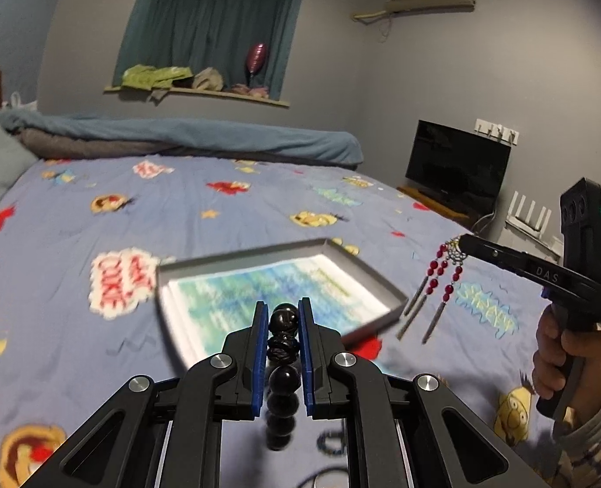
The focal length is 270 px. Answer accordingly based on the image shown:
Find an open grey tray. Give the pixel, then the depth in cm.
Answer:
(389, 291), 37.7 cm

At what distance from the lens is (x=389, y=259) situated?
524 millimetres

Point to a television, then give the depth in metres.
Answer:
(457, 164), 1.425 metres

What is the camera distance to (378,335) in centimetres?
32.4

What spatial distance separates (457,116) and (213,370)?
6.751ft

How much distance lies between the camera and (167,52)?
1.916 m

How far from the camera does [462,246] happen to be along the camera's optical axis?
218 mm

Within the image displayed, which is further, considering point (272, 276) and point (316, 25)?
point (316, 25)

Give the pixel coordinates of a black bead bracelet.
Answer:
(282,348)

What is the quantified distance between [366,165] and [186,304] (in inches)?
90.27

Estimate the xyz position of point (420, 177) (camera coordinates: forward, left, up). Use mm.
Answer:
(1683, -827, 450)

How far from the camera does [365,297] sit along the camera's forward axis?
0.392 m

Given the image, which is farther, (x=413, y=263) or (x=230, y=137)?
(x=230, y=137)

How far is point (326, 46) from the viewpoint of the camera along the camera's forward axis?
2052 millimetres

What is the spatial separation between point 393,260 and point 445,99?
1751 millimetres

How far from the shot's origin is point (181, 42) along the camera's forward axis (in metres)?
1.911

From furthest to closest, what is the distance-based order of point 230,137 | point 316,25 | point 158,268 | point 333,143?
point 316,25 → point 333,143 → point 230,137 → point 158,268

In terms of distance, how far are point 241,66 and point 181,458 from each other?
3.059 meters

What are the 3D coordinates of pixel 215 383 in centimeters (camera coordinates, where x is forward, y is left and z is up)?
(6.5, 2.3, -3.8)

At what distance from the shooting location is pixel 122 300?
277 mm
